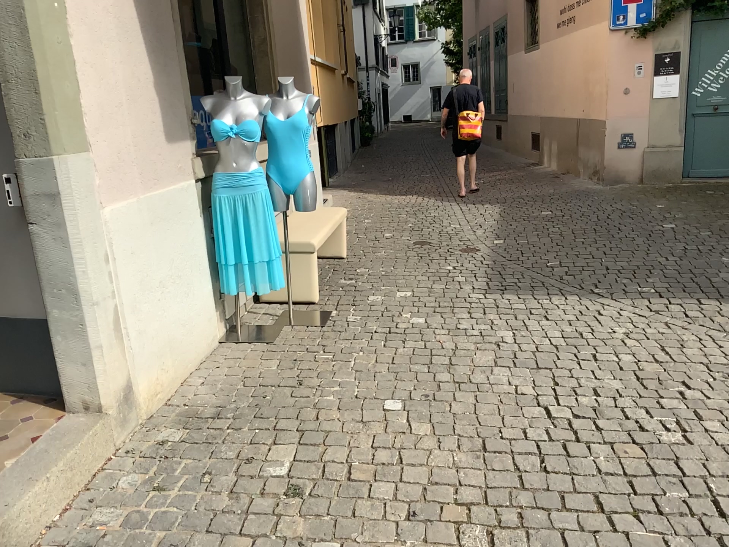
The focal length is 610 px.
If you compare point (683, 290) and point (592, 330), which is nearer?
point (592, 330)

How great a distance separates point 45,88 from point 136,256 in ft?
2.70

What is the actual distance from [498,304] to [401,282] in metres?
0.88

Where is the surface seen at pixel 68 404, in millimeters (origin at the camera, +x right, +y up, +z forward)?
(-1260, -568, 2637)

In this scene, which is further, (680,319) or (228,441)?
(680,319)

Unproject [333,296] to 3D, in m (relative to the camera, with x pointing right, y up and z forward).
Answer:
(-0.19, -0.17, 4.61)

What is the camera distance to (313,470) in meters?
2.41

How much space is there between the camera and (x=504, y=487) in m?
2.29

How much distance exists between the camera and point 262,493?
228 centimetres

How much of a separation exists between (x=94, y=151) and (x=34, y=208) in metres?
0.33

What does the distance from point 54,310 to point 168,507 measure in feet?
3.18

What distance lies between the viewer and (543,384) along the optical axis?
308 centimetres

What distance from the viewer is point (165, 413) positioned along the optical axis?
9.55 feet

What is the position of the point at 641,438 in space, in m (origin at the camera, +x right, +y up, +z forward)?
(1.20, -0.70, 2.58)

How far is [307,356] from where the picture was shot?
350 cm

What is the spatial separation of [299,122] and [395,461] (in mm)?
2197

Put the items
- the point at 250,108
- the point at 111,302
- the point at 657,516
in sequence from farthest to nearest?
the point at 250,108, the point at 111,302, the point at 657,516

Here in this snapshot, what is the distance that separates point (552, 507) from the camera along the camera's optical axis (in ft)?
7.13

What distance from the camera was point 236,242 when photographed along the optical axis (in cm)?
365

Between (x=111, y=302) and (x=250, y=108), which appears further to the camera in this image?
(x=250, y=108)

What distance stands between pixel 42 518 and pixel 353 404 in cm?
137

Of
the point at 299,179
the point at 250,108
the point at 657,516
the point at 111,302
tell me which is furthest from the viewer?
the point at 299,179

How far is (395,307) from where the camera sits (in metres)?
4.30
